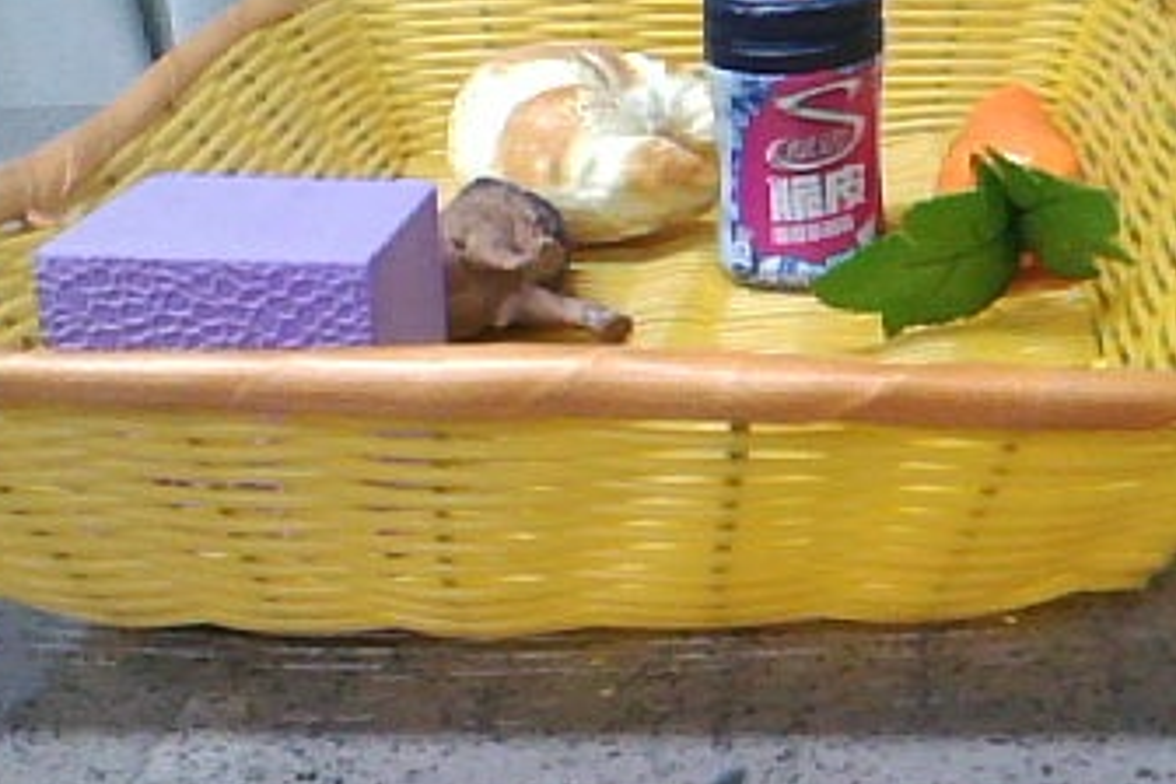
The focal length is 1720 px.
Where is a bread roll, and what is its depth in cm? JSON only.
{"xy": [593, 127], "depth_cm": 48.8}
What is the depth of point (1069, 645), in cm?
31.0
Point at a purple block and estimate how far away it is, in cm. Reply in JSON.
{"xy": [190, 260], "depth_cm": 30.1}
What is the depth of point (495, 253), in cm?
43.1
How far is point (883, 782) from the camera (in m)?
0.276
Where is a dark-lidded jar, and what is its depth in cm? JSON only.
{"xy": [796, 26], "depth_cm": 43.8}
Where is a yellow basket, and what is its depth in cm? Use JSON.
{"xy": [757, 463], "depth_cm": 25.9}
